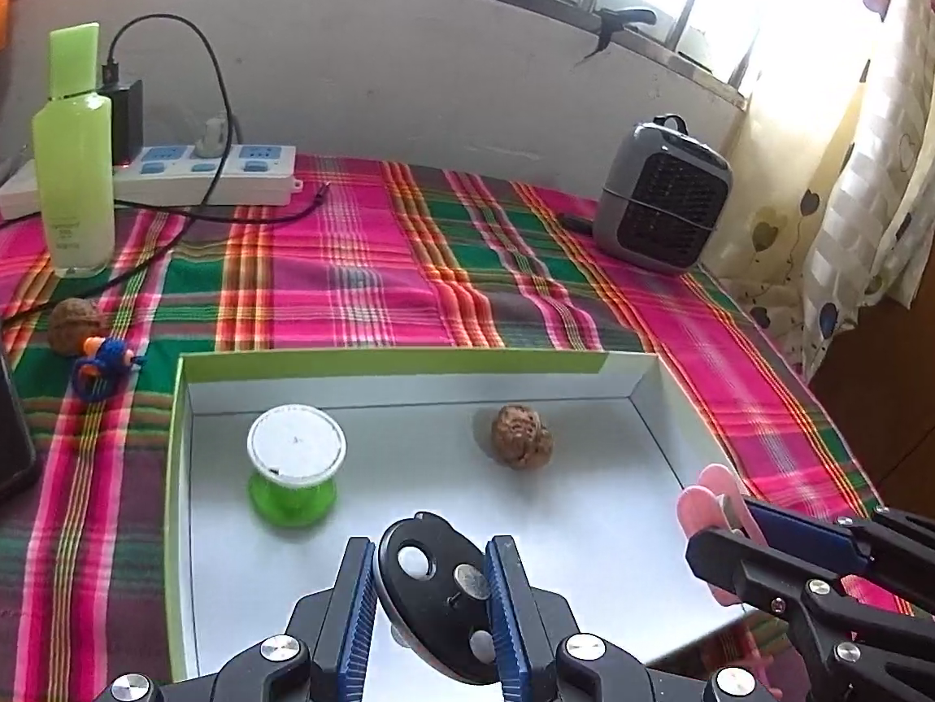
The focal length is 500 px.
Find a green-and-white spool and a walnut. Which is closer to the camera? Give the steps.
Green-and-white spool: at (293, 464), depth ~ 16.0 cm
Walnut: at (521, 435), depth ~ 20.7 cm
Compare the depths: 16.0 < 20.7
Answer: green-and-white spool
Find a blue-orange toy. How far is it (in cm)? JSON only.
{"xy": [105, 360], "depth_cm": 18.9}
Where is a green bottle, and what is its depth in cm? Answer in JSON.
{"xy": [74, 157], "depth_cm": 19.1}
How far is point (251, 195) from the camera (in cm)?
32.8
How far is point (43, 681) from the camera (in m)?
0.115
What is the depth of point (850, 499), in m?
0.282
